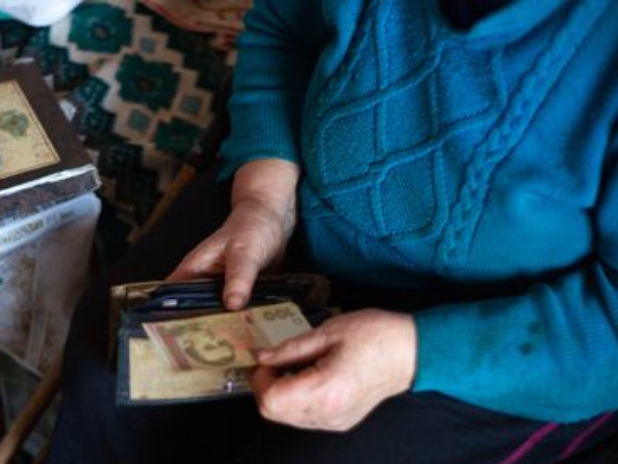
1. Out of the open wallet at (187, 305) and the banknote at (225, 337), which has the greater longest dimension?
open wallet
